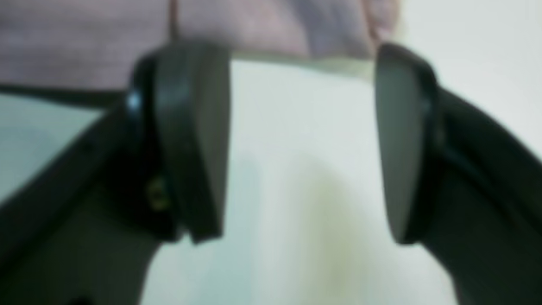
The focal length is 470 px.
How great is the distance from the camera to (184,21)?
0.157 metres

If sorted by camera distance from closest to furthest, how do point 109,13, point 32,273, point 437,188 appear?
1. point 32,273
2. point 437,188
3. point 109,13

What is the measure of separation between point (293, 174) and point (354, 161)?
23 mm

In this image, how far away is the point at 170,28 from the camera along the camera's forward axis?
156 mm

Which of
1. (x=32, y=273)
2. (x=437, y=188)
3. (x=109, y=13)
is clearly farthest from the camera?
(x=109, y=13)

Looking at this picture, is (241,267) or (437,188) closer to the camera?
(437,188)

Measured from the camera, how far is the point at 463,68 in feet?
0.568

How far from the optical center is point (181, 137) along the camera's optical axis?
83 mm

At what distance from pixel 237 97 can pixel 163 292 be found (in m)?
0.072

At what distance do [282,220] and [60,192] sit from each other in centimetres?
10.8

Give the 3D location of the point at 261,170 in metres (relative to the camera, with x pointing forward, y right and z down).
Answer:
(0.169, -0.003, 0.006)

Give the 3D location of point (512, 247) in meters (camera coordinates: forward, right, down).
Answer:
(0.066, 0.034, 0.013)

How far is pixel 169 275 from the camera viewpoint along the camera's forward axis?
169mm

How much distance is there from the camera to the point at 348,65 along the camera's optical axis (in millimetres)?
168

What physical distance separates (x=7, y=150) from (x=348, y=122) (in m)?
0.115

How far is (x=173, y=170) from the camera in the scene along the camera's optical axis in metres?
0.085

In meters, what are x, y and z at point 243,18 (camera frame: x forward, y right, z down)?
(0.159, -0.009, -0.046)

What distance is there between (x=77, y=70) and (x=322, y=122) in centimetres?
8.4

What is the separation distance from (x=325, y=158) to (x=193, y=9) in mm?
70

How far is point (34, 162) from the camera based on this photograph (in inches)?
6.30

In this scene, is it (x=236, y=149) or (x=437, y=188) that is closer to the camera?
(x=437, y=188)

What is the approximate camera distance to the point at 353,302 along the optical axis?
0.183 meters
